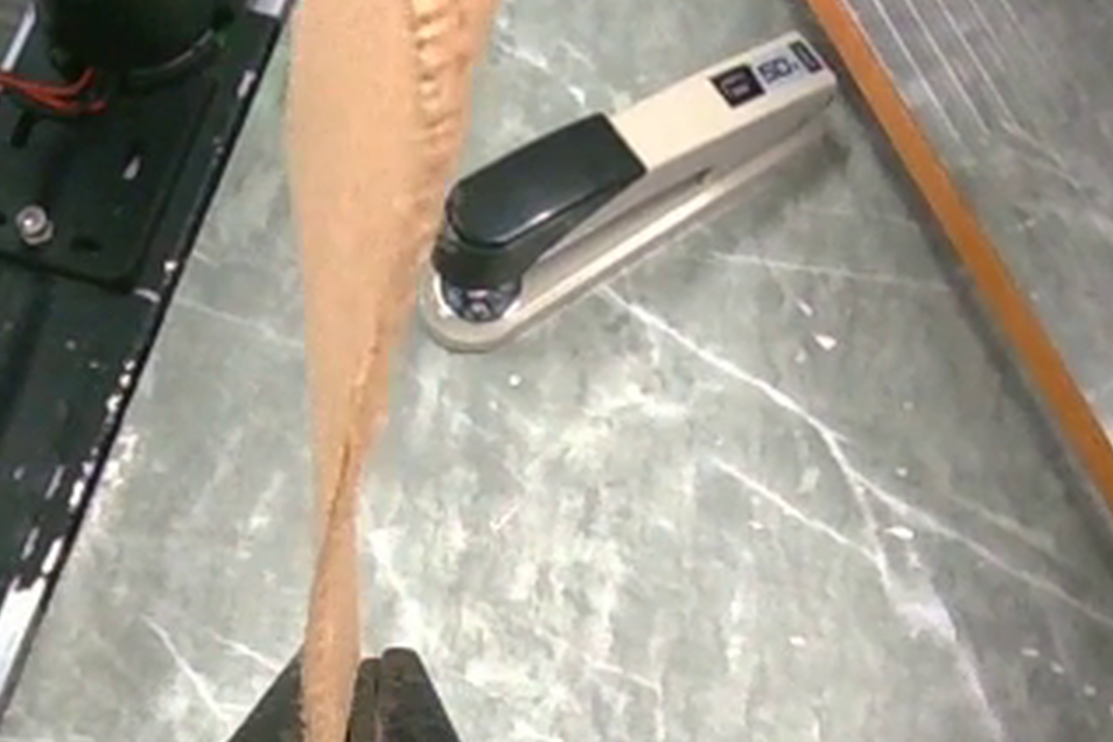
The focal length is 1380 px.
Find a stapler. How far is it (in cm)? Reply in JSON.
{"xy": [593, 197], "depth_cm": 40.9}
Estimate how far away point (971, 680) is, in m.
0.416
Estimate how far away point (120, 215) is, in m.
0.463
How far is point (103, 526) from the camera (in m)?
0.439
